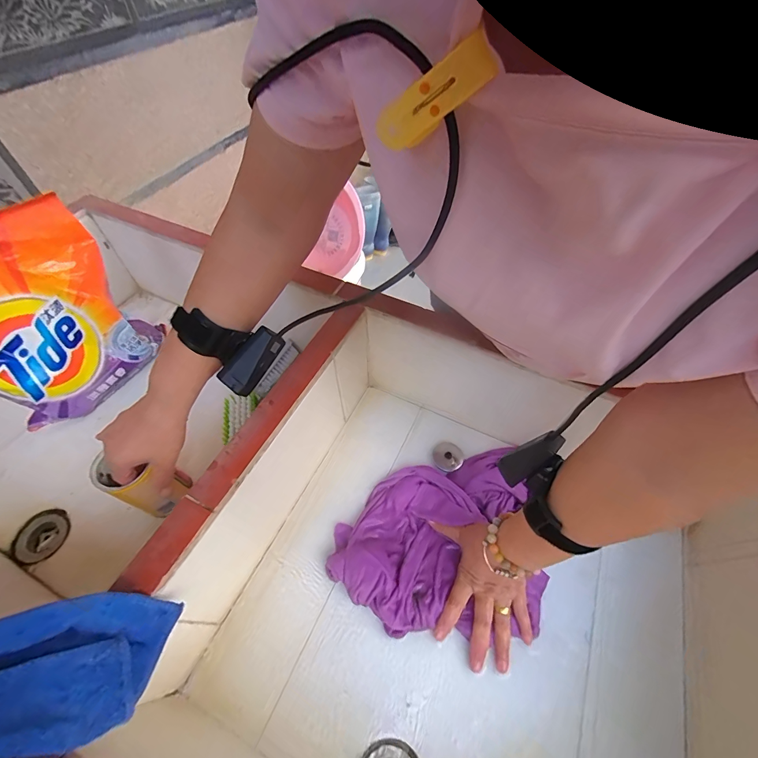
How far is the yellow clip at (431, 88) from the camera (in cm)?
16.1
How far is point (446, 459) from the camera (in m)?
0.526
